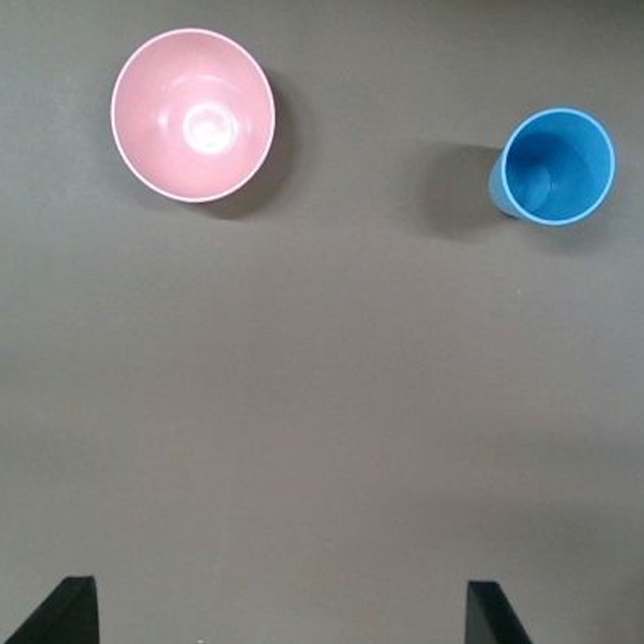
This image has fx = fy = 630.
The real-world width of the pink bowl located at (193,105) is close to 0.135 metres.
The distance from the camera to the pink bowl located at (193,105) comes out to 0.546 metres.
